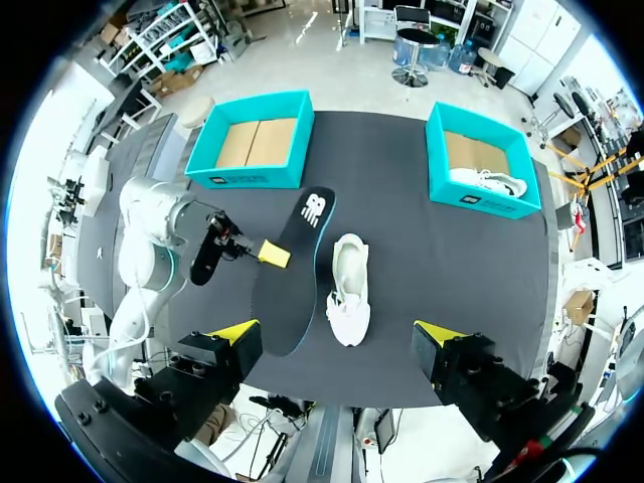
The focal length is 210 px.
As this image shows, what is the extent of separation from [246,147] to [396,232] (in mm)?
600

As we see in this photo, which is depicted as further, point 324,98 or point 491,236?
point 324,98

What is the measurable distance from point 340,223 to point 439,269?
31.5 centimetres

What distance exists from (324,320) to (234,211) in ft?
1.457

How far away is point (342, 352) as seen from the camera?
551 millimetres

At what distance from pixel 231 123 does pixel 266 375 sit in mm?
940

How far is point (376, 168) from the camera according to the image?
61.0cm

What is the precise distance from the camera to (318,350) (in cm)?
55.6

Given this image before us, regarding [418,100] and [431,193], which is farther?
[418,100]

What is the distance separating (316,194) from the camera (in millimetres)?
330

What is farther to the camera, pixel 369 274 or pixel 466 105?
pixel 466 105

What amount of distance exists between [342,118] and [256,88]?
1898 mm

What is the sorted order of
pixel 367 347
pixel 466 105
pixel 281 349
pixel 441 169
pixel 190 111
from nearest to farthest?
pixel 281 349
pixel 441 169
pixel 367 347
pixel 190 111
pixel 466 105

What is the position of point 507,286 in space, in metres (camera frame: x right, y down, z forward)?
(0.568, 0.129, 0.533)

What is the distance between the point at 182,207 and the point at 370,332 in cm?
53.5

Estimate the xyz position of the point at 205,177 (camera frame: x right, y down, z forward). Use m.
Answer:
(-0.418, -0.222, 0.548)

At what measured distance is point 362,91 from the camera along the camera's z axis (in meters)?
1.570

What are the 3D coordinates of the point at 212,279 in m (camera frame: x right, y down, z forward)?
(-0.414, 0.104, 0.608)

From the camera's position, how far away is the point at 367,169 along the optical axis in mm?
612

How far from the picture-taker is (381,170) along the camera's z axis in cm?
60.9

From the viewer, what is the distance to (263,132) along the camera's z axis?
0.658m

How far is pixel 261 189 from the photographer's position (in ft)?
2.068

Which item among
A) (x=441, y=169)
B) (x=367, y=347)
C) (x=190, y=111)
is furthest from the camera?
(x=190, y=111)
